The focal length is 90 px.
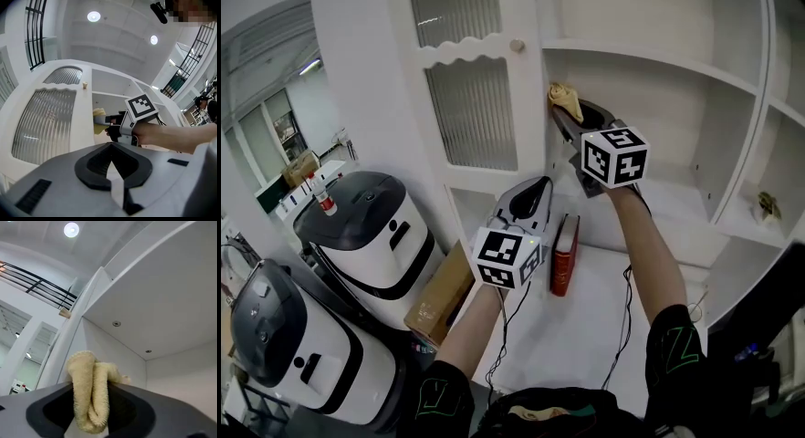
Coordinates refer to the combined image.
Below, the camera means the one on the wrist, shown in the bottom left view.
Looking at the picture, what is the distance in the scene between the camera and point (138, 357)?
24.2 centimetres

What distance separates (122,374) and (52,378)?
13.5 cm

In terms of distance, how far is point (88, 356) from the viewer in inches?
3.60

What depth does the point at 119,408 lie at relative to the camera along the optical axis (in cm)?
6.1

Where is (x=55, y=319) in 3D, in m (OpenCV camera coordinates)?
(-1.072, -0.231, 1.604)

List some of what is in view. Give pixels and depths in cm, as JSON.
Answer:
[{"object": "cloth", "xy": [89, 394], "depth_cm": 7.0}]

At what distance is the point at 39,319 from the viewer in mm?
1391

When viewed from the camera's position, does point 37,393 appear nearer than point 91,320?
Yes

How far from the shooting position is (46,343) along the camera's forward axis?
7.737 feet

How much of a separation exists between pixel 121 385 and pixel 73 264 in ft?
12.904

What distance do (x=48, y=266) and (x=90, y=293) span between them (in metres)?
3.825

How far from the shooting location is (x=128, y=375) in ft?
0.601

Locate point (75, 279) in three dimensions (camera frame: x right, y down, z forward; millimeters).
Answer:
(-1281, -2063, 3239)

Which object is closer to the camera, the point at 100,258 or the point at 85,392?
the point at 85,392

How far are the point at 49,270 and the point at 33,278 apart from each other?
906 millimetres

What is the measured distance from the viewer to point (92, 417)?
0.195ft

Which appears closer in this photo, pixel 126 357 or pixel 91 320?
pixel 91 320

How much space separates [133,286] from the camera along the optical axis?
108 millimetres
